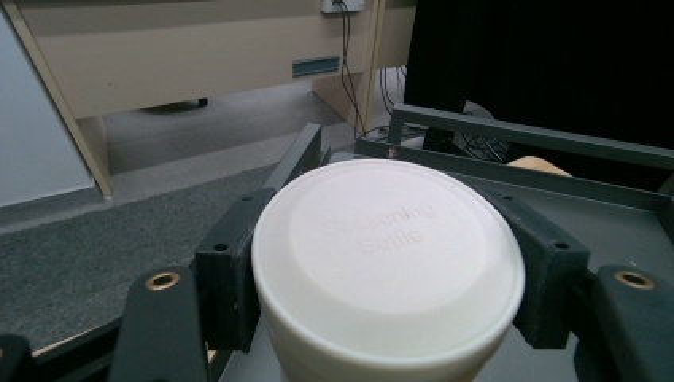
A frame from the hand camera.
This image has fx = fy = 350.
**Which of pixel 390,280 and pixel 253,112 is at the greater distance from the camera?**
Pixel 253,112.

**depth of pixel 328,113
Use centimetres. Round it.**
211 cm.

**Pixel 253,112 and pixel 390,280: distance? Use centimetres. Round it.**
212 cm.

**Depth comparison between pixel 503,83 and pixel 271,166: which is farther?**
Pixel 271,166.

**How far does the camera sit from pixel 277,303? Use centimetres. Round it.**
6 cm.

**How much distance separates the camera from pixel 164,199? Use centimetres. Round it.**
146 cm.

**What's the as-the-crow-flies distance from pixel 164,199 to pixel 277,303? Use centimetres. Round it.**
157 cm.

